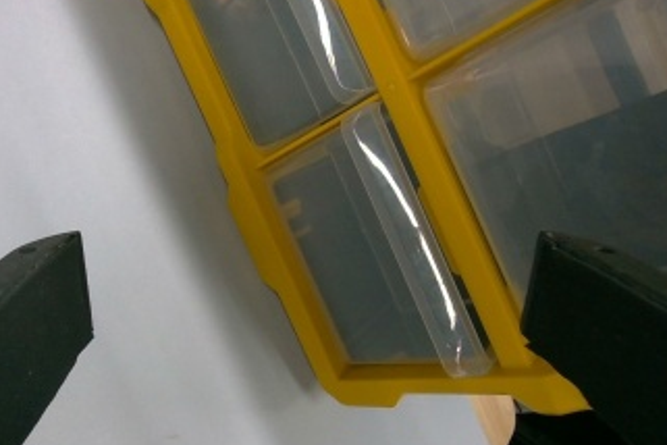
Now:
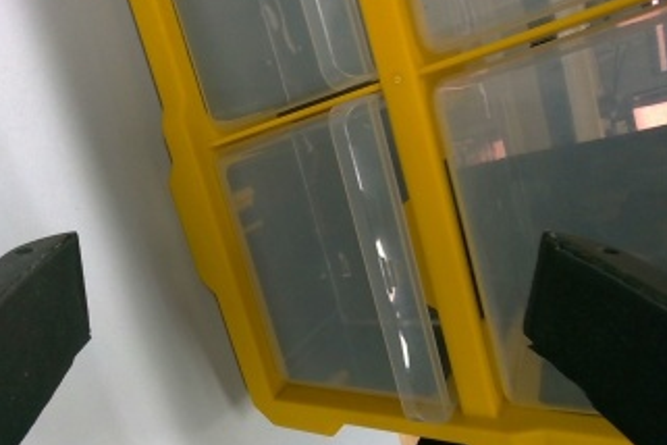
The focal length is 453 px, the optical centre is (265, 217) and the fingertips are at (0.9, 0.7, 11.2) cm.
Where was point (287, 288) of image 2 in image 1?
[338, 280]
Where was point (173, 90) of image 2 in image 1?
[221, 126]
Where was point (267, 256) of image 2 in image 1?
[317, 255]
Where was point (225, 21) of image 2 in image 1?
[255, 65]
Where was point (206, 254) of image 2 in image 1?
[266, 259]
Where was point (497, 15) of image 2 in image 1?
[467, 18]
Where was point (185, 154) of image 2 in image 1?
[237, 177]
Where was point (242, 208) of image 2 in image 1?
[291, 217]
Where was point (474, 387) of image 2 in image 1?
[507, 343]
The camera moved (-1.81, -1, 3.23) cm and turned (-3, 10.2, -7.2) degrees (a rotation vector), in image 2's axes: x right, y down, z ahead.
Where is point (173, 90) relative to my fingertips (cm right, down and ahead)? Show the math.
Same point in image 1: (221, 126)
Lens distortion: small
Without the rotation = (221, 126) rotated by (3, -10.2, 7.2) degrees = (150, 87)
Disparity in x = 150 - 173 = -23 px
Pixels from centre = 150 - 265 = -115 px
Depth = (focal length * move right - pixels from centre * move ahead) / disparity = (453 * (-1.81) - (-115) * 3.23) / (-23) = (-819.93 - (-371.45)) / (-23) = -448.48 / (-23) = 19.5 cm
Right of the camera = (x - centre x) * depth / focal length = (173 - 265) * 19.5 / 453 = -4.0 cm
Down from the camera = (y - centre y) * depth / focal length = (90 - 217) * 19.5 / 453 = -5.5 cm
Offset = (right, down, depth) - fingertips = (-4.0, -5.5, 19.5) - (0.9, 0.7, 11.2) = (-4.9, -6.2, 8.3) cm
Between the fingers? no
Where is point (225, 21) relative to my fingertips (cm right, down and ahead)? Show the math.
Same point in image 1: (255, 65)
Lens distortion: small
Without the rotation = (255, 65) rotated by (3, -10.2, 7.2) degrees = (194, 30)
Disparity in x = 194 - 225 = -31 px
Pixels from centre = 194 - 265 = -71 px
Depth = (focal length * move right - pixels from centre * move ahead) / disparity = (453 * (-1.81) - (-71) * 3.23) / (-31) = (-819.93 - (-229.33)) / (-31) = -590.6 / (-31) = 19.1 cm
Right of the camera = (x - centre x) * depth / focal length = (225 - 265) * 19.1 / 453 = -1.7 cm
Down from the camera = (y - centre y) * depth / focal length = (21 - 217) * 19.1 / 453 = -8.3 cm
Offset = (right, down, depth) - fingertips = (-1.7, -8.3, 19.1) - (0.9, 0.7, 11.2) = (-2.6, -9.0, 7.9) cm
Between the fingers? no
